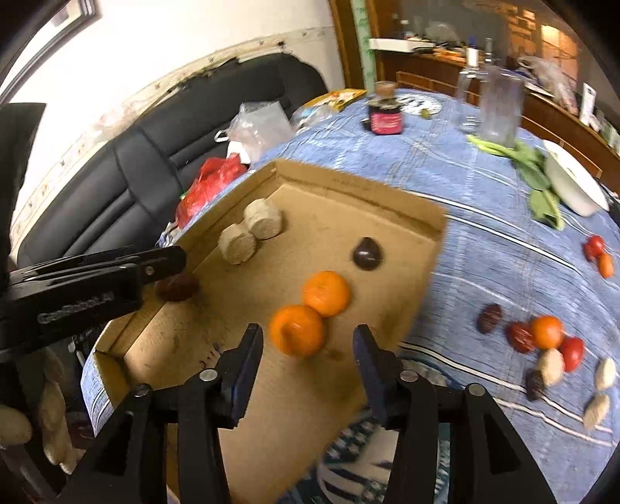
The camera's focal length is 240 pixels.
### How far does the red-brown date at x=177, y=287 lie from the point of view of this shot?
Its depth is about 20.0 cm.

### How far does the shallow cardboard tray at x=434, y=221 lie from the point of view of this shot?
Its depth is about 18.1 cm.

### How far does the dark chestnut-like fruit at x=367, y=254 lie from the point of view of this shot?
Its depth is about 18.2 cm.

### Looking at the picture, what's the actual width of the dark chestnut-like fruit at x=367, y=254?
I'd put it at 2.5 cm.

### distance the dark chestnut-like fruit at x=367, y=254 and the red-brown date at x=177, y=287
Around 17.2 cm.

